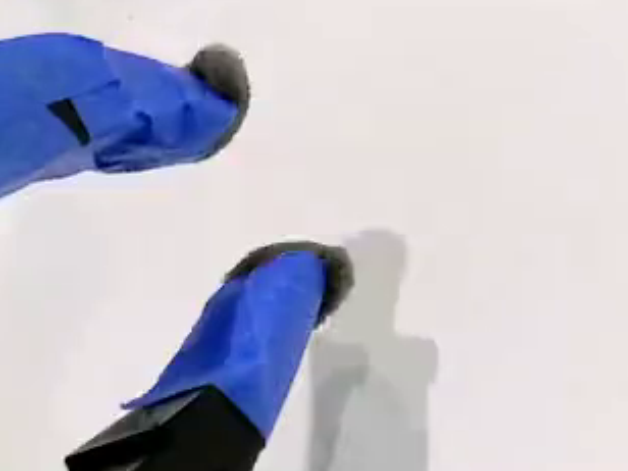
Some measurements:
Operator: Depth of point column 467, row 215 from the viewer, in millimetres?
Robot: Its depth is about 141 millimetres.
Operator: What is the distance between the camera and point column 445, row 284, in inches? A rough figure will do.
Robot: It's roughly 6 inches from the lens.
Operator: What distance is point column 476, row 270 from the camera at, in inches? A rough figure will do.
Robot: About 5 inches from the camera.
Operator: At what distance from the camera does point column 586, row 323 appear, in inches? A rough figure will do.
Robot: 5 inches or so.
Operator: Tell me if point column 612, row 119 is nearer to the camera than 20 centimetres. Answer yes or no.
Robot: Yes.
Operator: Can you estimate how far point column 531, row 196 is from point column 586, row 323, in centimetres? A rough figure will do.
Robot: That's roughly 2 centimetres.
